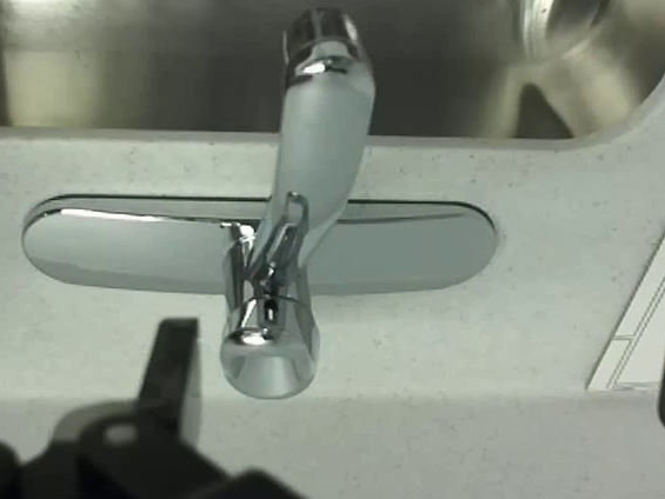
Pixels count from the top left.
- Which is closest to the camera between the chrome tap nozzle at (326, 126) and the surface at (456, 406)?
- In the comparison between the chrome tap nozzle at (326, 126) and the surface at (456, 406), the closer to the camera is the chrome tap nozzle at (326, 126).
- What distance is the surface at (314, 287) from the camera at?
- The z-distance from the camera to the surface at (314, 287) is 48.6 centimetres.
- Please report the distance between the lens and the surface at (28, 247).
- The surface at (28, 247) is at a depth of 44.4 centimetres.
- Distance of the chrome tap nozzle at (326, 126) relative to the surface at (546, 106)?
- A straight line from the surface at (546, 106) to the chrome tap nozzle at (326, 126) would be 30.5 centimetres long.
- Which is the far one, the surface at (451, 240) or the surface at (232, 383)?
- Of the pair the surface at (451, 240) and the surface at (232, 383), the one farther out is the surface at (451, 240).
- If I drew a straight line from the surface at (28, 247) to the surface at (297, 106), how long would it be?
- distance from the surface at (28, 247) to the surface at (297, 106) is roughly 25.6 centimetres
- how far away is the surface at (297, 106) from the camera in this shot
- The camera sees the surface at (297, 106) at a depth of 24.0 centimetres.
